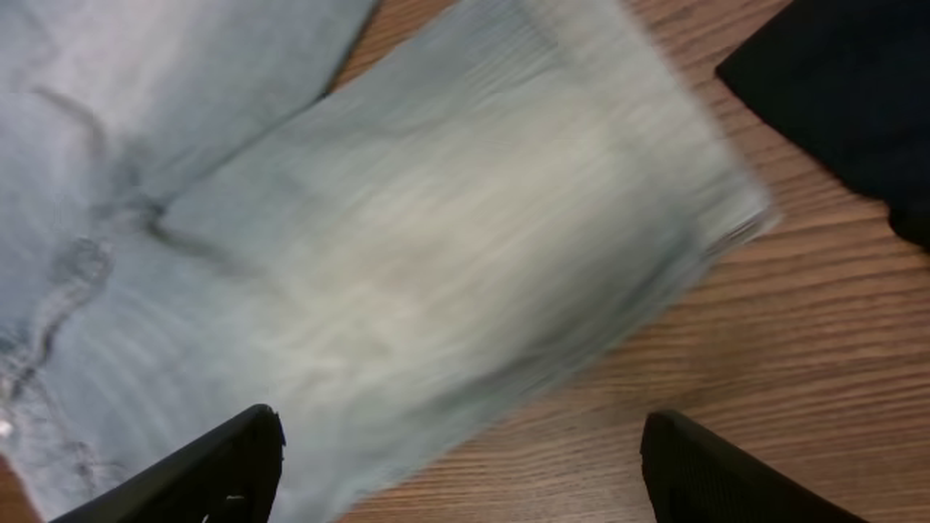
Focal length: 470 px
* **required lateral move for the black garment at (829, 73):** right
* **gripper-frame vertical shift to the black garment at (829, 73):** up: 6.0 centimetres
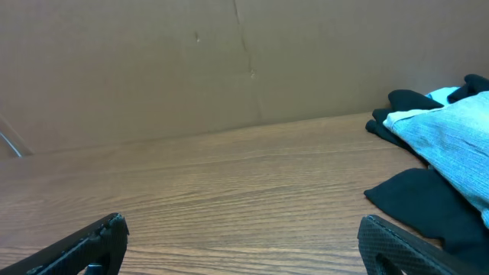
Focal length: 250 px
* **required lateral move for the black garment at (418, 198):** right
